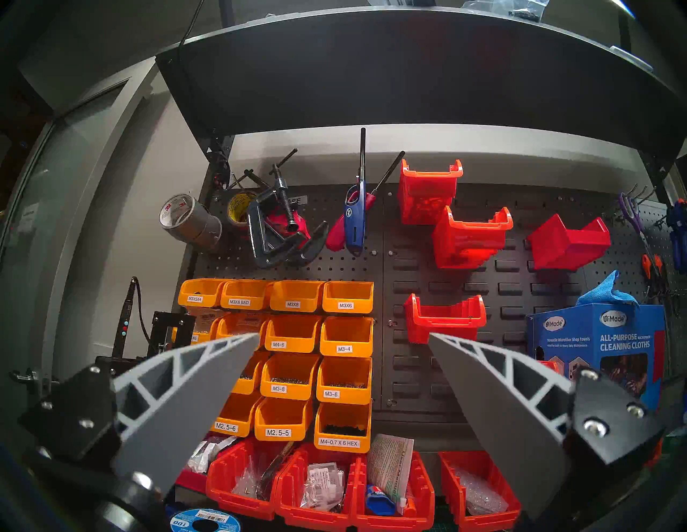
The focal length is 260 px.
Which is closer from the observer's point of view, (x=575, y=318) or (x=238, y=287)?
(x=575, y=318)

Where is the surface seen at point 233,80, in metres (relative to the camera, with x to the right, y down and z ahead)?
(-0.250, -0.428, 0.536)

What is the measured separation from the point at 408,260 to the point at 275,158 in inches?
22.50

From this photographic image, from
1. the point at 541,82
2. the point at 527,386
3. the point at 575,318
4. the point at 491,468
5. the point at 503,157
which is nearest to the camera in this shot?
the point at 527,386

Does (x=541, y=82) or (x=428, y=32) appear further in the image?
(x=541, y=82)

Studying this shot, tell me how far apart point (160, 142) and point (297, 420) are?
1.157m

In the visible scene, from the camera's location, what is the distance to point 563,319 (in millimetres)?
362

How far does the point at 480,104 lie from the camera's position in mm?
568

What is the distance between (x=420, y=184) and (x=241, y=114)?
1.663 feet

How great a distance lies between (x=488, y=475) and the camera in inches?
14.91

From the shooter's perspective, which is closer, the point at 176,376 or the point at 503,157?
the point at 176,376

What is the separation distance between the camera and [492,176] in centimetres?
72.2

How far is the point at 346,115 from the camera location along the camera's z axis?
24.99 inches

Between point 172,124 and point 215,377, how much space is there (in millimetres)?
1294

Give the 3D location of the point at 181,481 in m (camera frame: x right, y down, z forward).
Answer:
(-0.246, 0.326, 0.322)

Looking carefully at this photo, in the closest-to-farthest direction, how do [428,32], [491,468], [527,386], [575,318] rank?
1. [527,386]
2. [575,318]
3. [491,468]
4. [428,32]

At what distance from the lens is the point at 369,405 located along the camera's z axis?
1.405ft

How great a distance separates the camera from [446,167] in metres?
0.748

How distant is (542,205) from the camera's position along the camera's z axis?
1.860ft

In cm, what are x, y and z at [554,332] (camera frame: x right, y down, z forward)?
(34.5, 10.6, 38.0)

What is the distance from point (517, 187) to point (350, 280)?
46.7 centimetres

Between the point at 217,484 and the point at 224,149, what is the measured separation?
817 millimetres

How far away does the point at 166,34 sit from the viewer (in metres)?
1.269
